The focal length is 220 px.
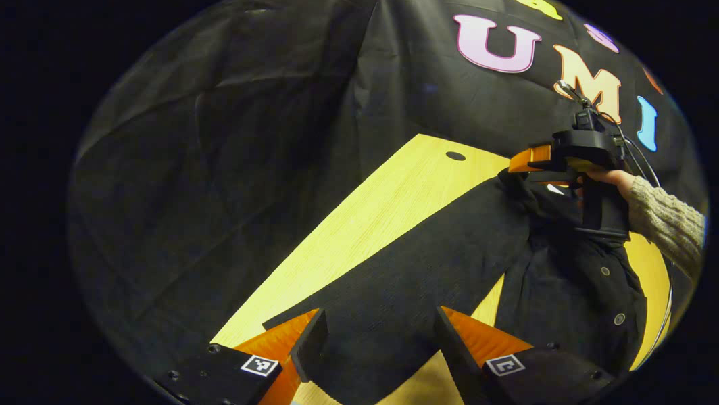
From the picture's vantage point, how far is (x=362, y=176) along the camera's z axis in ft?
3.13

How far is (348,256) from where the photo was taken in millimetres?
225

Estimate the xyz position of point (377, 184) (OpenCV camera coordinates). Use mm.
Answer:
(29, -35, 354)

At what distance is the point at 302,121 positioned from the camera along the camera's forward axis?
1.729 feet

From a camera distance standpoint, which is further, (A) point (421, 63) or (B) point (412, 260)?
(A) point (421, 63)

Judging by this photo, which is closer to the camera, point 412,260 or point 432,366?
point 432,366

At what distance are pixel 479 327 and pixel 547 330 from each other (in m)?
0.14

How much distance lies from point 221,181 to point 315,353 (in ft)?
1.31

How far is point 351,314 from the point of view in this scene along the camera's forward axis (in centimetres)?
16.4

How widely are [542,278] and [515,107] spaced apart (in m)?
0.66

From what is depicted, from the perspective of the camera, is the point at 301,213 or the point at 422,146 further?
the point at 301,213

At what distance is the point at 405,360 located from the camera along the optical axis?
4.90 inches

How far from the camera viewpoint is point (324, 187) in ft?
2.36

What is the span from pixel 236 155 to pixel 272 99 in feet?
0.55

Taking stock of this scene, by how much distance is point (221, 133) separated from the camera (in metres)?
0.33

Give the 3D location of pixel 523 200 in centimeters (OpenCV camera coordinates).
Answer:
(27.3, -1.1, 28.4)

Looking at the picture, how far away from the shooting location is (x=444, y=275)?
0.641 ft
